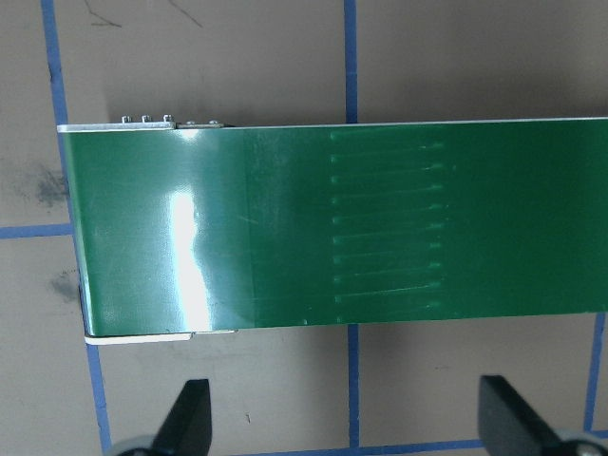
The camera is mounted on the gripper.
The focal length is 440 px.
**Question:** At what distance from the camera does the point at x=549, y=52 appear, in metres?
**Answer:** 0.376 metres

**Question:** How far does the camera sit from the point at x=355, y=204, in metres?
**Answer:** 0.323 metres

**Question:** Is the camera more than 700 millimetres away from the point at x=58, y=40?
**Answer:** No

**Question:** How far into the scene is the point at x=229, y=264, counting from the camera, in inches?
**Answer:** 12.9 inches

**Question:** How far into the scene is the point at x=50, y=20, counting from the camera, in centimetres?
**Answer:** 35.0 centimetres

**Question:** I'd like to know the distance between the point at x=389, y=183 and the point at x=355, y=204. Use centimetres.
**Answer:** 2.9 centimetres

